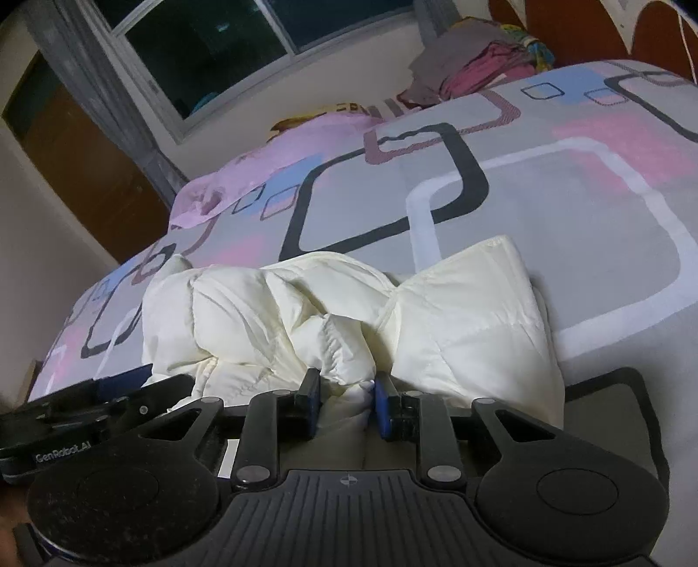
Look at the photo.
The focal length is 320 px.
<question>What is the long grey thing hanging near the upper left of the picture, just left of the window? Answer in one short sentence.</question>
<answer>It is a curtain.</answer>
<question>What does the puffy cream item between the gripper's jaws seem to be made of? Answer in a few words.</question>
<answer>Padded, quilted fabric</answer>
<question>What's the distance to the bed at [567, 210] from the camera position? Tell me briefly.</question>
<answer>The camera sees the bed at [567, 210] at a depth of 23.0 centimeters.</answer>
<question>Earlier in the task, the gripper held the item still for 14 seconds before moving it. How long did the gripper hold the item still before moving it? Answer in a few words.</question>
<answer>14 seconds</answer>
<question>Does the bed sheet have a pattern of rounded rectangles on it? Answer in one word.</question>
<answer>Yes</answer>
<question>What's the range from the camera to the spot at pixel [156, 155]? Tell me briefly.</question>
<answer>From where the picture was taken, the spot at pixel [156, 155] is about 161.1 centimeters away.</answer>
